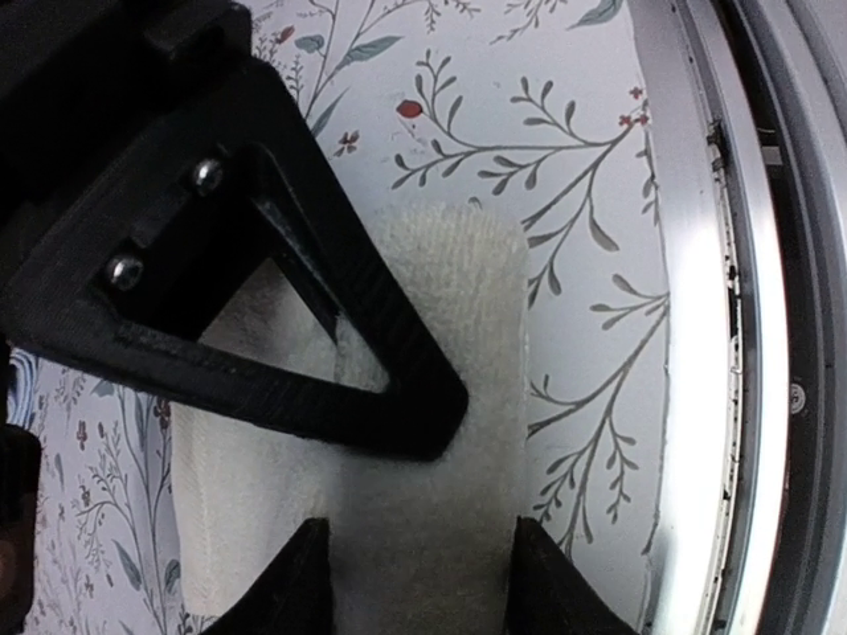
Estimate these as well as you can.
Question: how far the towel at pixel column 421, row 529 from gripper fingers
Answer: 0.003m

